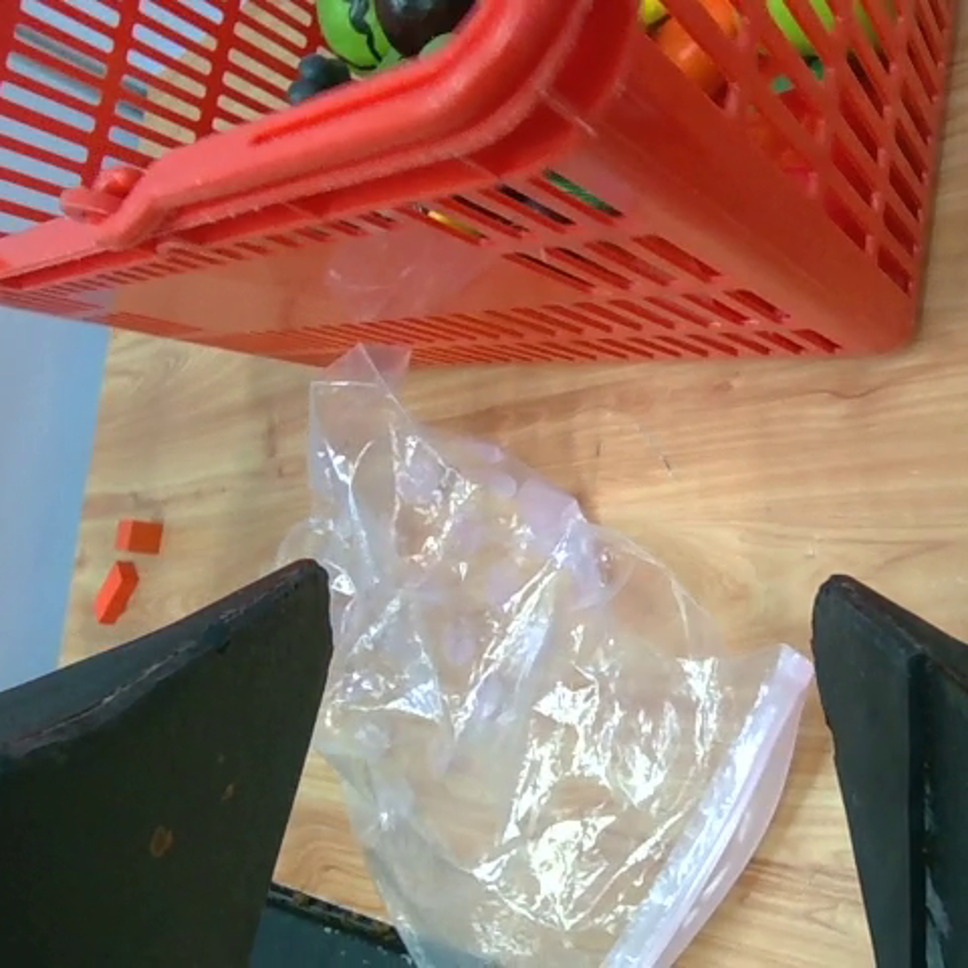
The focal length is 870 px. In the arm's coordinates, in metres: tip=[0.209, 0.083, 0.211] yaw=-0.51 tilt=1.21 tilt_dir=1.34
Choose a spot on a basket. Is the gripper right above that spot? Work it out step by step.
Basket: at (634, 247)
Spot straight below the gripper: (934, 637)
Offset right in the picture: about -0.014 m
Offset up in the picture: about 0.087 m
Picture right, in the arm's axes = (cos(yaw), sin(yaw)) = (cos(-0.51), sin(-0.51)) = (0.873, -0.488)
Picture up, in the arm's axes = (-sin(yaw), cos(yaw)) = (0.488, 0.873)
Move = offset right * picture right + offset up * picture up = -0.014 * (0.873, -0.488) + 0.087 * (0.488, 0.873) = (0.030, 0.083) m
New position = tip + move = (0.209, 0.083) + (0.030, 0.083) = (0.239, 0.166) m
Length of the move = sqrt(0.030^2 + 0.083^2) = 0.088 m
Lined up (within 0.02 m)? 0.088 >= 0.02, so no
